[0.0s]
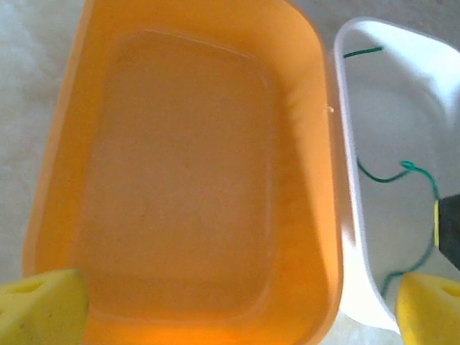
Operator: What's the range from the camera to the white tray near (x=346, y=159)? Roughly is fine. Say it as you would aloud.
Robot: two hundred forty-four millimetres
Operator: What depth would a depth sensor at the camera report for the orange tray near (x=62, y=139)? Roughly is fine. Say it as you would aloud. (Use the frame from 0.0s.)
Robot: one hundred eighty-six millimetres
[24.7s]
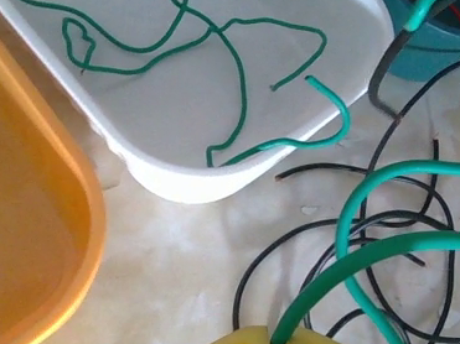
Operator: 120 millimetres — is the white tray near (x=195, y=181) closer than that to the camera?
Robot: no
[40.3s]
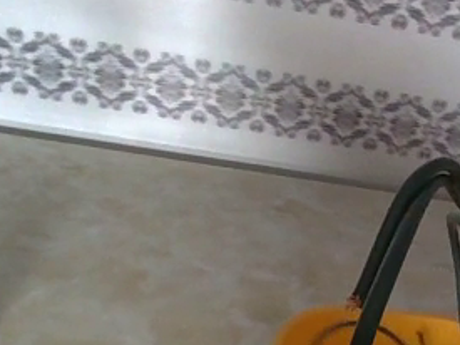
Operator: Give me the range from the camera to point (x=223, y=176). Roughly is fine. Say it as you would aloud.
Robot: six hundred seventy-nine millimetres
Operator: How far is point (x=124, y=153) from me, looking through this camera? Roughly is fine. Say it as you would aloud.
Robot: seven hundred millimetres
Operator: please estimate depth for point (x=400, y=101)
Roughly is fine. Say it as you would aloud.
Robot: six hundred fifty-one millimetres
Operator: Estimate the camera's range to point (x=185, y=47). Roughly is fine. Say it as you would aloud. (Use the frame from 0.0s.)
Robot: three hundred one millimetres
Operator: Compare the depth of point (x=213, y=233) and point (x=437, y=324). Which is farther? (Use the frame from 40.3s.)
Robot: point (x=213, y=233)
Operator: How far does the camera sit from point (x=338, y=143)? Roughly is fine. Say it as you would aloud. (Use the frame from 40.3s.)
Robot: six hundred eighty-four millimetres
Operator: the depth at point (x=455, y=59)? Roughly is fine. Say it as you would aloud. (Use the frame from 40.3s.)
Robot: six hundred twenty-one millimetres
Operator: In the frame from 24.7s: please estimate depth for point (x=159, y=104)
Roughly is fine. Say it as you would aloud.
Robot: two hundred eighty-three millimetres
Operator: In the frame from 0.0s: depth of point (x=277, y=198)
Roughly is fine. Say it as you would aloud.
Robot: two hundred eighty-two millimetres
